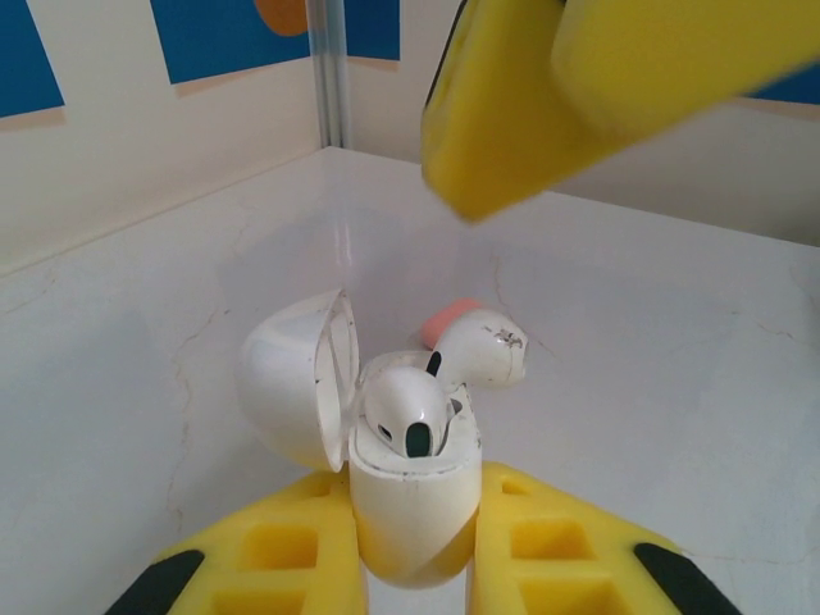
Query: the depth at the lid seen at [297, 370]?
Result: That's 0.069 m.
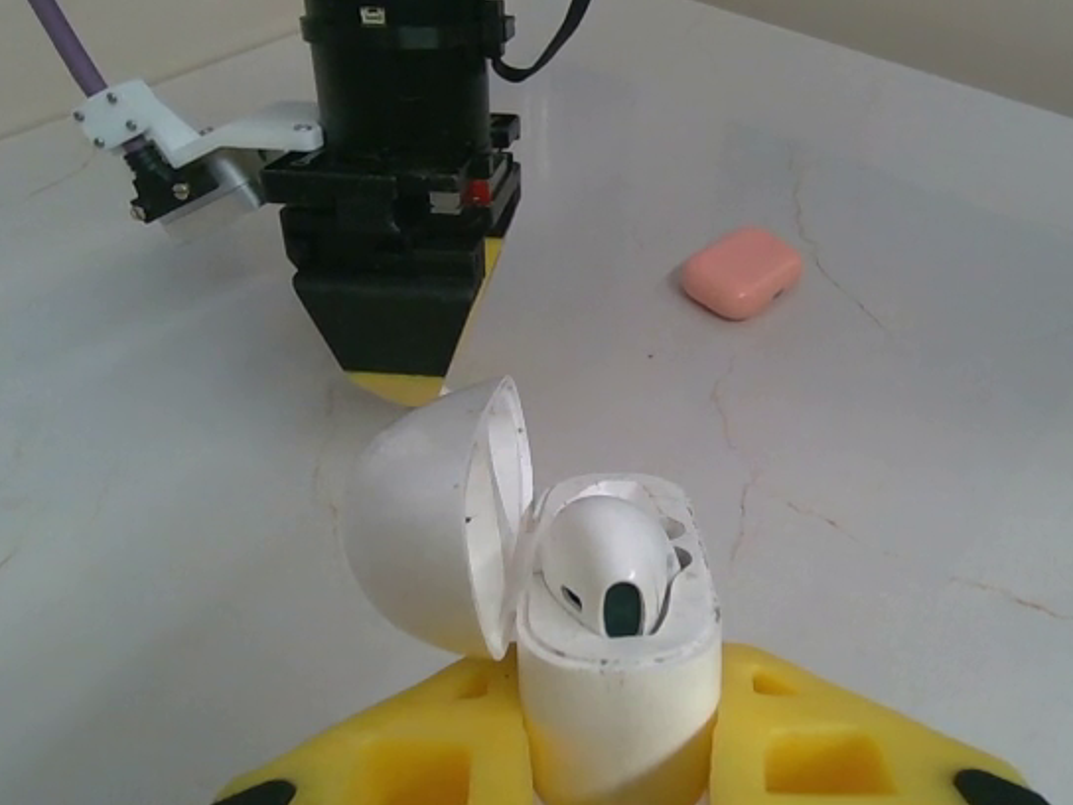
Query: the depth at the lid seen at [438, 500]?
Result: That's 0.070 m.
